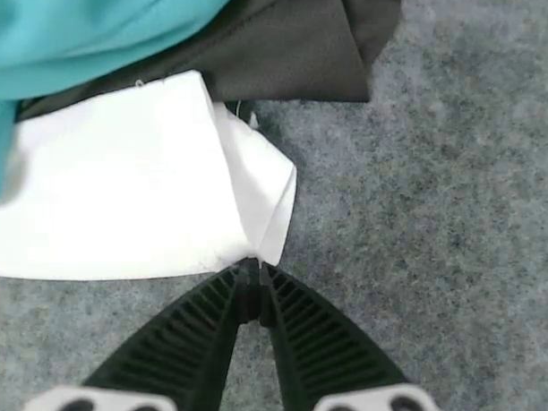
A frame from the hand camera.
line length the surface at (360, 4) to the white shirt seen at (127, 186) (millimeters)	104
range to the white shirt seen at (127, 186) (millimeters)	130
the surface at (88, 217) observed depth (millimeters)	130
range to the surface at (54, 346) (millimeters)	135
